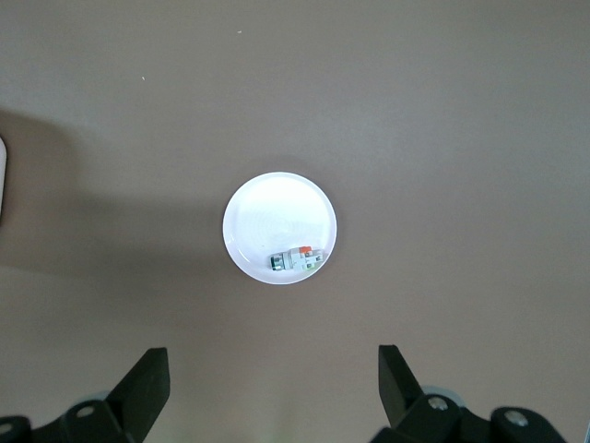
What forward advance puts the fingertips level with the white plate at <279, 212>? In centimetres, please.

Approx. 43.0 centimetres

